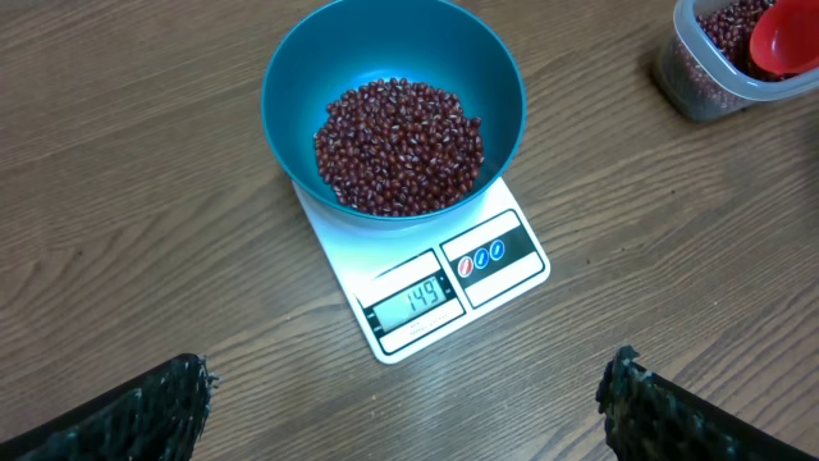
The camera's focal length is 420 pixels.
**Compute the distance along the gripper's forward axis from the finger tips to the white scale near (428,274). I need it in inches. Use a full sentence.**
To be level with the white scale near (428,274), the gripper must still advance 7.9 in.

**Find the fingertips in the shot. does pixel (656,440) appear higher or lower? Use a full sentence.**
In the shot, pixel (656,440) appears lower than the fingertips.

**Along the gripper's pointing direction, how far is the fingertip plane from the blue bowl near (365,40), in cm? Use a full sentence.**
Looking down the gripper's axis, the fingertips are behind the blue bowl near (365,40) by 27.5 cm.

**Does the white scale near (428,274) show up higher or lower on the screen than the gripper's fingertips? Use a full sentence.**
The white scale near (428,274) is higher in the image.

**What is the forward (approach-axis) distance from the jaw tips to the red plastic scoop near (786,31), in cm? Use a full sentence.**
The approach-axis offset between the TCP and the red plastic scoop near (786,31) is 30.3 cm.

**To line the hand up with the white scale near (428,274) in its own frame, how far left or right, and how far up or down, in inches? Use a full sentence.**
The in-plane displacement from the gripper axis to the white scale near (428,274) amounts to 0.5 in right and 3.8 in down.

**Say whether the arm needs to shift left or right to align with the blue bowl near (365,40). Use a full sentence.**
To line up with the blue bowl near (365,40), the gripper must shift left.

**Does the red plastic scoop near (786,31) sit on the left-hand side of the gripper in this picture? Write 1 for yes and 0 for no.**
0

